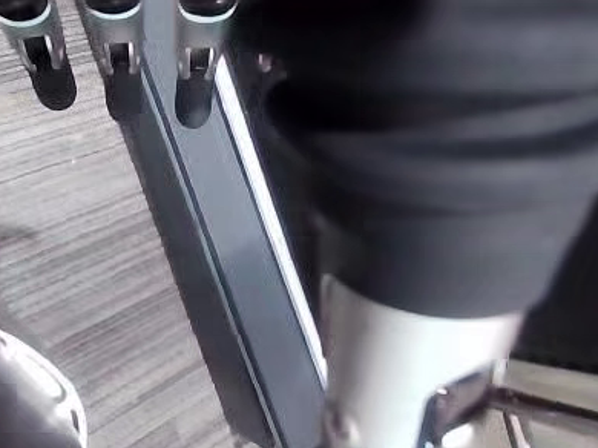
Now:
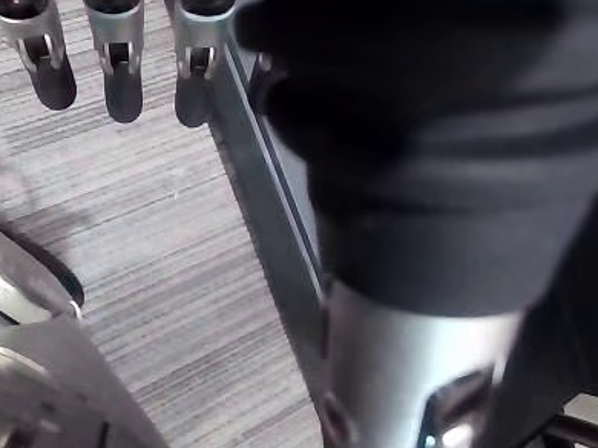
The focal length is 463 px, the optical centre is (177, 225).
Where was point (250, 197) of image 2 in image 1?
[148, 166]
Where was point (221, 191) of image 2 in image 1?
[119, 158]
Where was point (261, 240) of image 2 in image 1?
[159, 208]
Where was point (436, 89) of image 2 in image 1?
on the gripper
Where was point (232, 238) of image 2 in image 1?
[129, 206]
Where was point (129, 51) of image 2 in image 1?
on the gripper
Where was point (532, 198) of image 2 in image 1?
on the gripper
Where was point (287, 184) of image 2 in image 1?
[179, 148]
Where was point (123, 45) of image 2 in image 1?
on the gripper
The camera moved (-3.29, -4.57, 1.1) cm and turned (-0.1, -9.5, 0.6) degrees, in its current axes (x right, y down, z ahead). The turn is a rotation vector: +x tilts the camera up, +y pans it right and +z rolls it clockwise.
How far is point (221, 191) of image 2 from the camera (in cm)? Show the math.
Match in image 1: (119, 158)
Lens distortion: small
With the camera's turn undone = (119, 158) rotated by (0.1, 9.5, -0.6) degrees = (195, 158)
Shift in y = 158 − 191 = -33 px
Pixels from centre = 158 − 225 = -67 px
Depth = (focal length × move down − pixels from centre × move ahead) ÷ shift = (463 × (-4.57) − (-67) × 1.1) ÷ (-33) = (-2115.91 − (-73.7)) ÷ (-33) = -2042.21 ÷ (-33) = 61.9 cm
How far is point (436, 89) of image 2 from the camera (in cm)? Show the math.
Match in image 1: it moves with the camera, so can't triangulate
Estimated depth ≈ 5.5 cm
